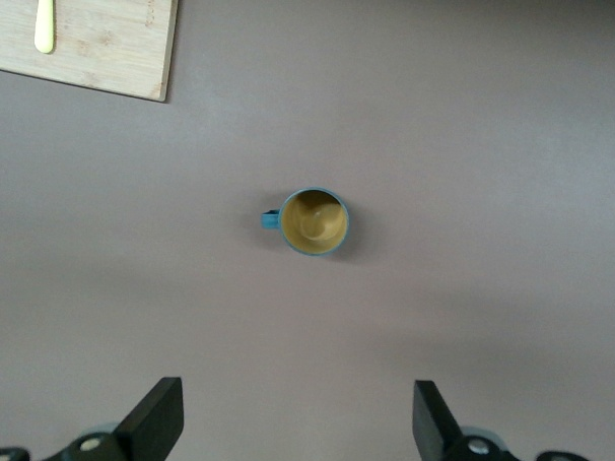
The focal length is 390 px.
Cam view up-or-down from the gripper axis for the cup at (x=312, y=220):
Up
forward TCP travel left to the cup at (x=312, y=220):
40 centimeters
